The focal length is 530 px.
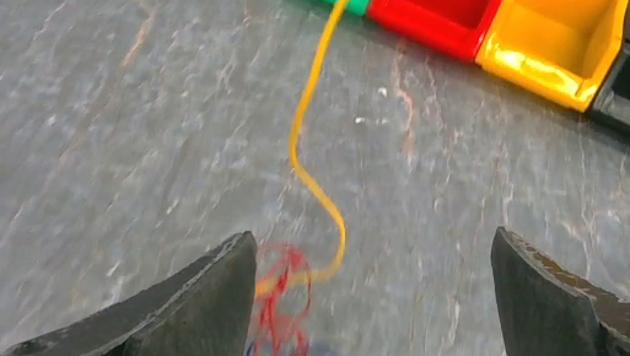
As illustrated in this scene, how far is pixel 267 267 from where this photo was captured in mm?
401

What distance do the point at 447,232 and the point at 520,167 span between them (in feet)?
0.360

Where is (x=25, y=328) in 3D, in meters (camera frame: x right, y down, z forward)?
(-0.185, 0.097, 0.364)

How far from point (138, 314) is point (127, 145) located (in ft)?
1.261

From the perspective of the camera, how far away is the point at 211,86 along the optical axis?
0.500 metres

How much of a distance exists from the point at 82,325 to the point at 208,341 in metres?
0.027

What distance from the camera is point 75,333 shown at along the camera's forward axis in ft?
0.284

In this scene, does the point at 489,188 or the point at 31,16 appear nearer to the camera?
the point at 489,188

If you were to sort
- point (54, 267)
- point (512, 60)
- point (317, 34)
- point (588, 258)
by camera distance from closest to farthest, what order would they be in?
point (54, 267), point (588, 258), point (512, 60), point (317, 34)

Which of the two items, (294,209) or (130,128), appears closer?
(294,209)

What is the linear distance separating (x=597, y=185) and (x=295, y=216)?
288 millimetres

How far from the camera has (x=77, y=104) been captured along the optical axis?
18.62 inches

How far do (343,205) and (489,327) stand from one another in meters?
0.149

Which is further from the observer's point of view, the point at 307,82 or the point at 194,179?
the point at 307,82

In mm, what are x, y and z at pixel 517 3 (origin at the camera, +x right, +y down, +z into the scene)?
(247, -214, 618)

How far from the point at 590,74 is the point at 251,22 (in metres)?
0.347

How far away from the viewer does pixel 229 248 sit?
132 millimetres

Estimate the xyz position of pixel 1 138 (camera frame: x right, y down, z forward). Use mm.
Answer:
(-244, -31, 447)

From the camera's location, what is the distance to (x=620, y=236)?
0.444 meters

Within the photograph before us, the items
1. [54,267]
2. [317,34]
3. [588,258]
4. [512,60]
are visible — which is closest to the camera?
[54,267]

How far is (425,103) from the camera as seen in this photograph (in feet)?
1.690

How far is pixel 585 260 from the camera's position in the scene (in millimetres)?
426

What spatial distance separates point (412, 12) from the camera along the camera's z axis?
1.715 feet
